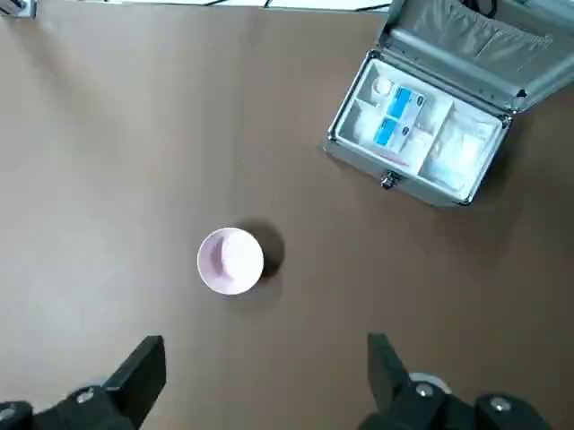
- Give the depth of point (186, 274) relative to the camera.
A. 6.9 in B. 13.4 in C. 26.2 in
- C.
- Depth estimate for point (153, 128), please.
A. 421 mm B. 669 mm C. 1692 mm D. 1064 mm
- B.
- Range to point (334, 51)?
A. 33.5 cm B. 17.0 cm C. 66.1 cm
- C.
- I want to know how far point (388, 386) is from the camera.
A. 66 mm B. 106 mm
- B.
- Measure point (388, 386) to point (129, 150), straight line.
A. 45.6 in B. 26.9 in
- B.
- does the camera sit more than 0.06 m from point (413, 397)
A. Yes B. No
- A.
